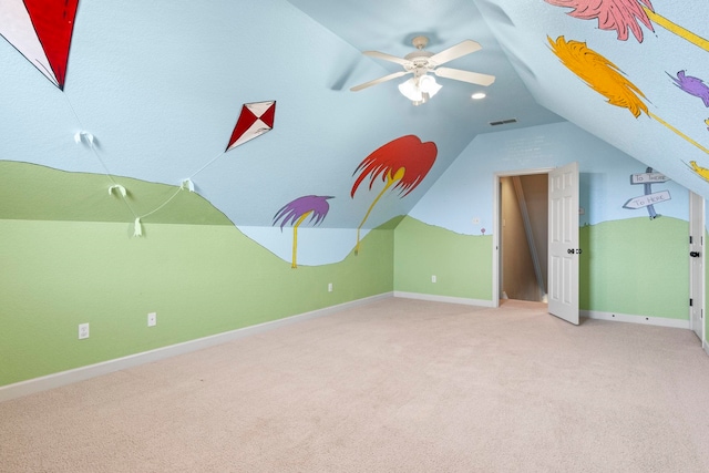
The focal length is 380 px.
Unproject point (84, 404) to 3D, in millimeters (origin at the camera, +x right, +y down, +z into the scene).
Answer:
(-1657, 1034, 2322)

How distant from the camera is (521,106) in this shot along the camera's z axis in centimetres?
437

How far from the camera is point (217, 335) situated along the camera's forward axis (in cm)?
361

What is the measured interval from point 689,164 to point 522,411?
1933mm

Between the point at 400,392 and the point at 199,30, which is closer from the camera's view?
the point at 199,30

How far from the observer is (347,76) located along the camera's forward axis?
309 cm

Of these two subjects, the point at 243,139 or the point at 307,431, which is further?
the point at 243,139

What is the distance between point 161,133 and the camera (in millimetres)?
2504

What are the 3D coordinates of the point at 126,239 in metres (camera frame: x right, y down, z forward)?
(-1.78, 0.03, 2.95)

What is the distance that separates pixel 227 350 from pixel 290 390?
111 cm

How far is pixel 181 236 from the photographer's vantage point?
10.9ft

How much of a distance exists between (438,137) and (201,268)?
3.27 m

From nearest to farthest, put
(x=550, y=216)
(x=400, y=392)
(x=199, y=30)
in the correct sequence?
(x=199, y=30) < (x=400, y=392) < (x=550, y=216)

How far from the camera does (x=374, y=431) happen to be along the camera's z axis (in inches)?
79.6

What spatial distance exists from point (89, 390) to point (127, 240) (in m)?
1.08

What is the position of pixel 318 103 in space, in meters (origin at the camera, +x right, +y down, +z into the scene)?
(-0.30, -1.09, 3.11)

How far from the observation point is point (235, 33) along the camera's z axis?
2.24 metres

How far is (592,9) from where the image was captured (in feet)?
4.90

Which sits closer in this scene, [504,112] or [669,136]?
[669,136]

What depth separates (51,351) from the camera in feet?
8.43

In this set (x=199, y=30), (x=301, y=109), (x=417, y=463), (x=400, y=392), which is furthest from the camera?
(x=301, y=109)

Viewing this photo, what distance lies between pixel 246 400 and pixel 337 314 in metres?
2.64

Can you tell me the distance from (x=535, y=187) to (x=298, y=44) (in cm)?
602
